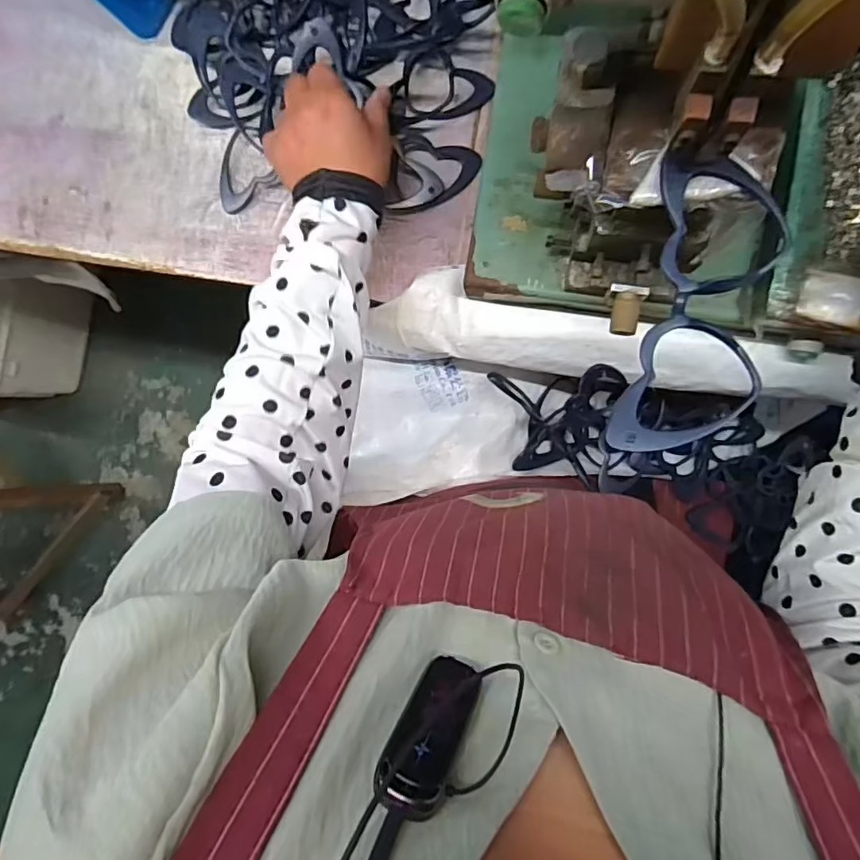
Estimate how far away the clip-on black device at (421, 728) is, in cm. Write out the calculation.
Edges: (452, 657), (400, 813)
Physical span ≈ 6.3 cm
Apparent span = √((452 − 400)² + (813 − 657)²) = 164 px
Focal length ≈ 560 px
Depth = focal length × physical span ÷ apparent span = 560 × 6.3 ÷ 164 = 21.5 cm
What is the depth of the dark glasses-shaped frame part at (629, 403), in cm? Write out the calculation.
Edges: (724, 155), (663, 452)
Physical span ≈ 14.4 cm
Apparent span = √((724 − 663)² + (452 − 155)²) = 303 px
Depth = focal length × physical span ÷ apparent span = 560 × 14.4 ÷ 303 = 26.6 cm
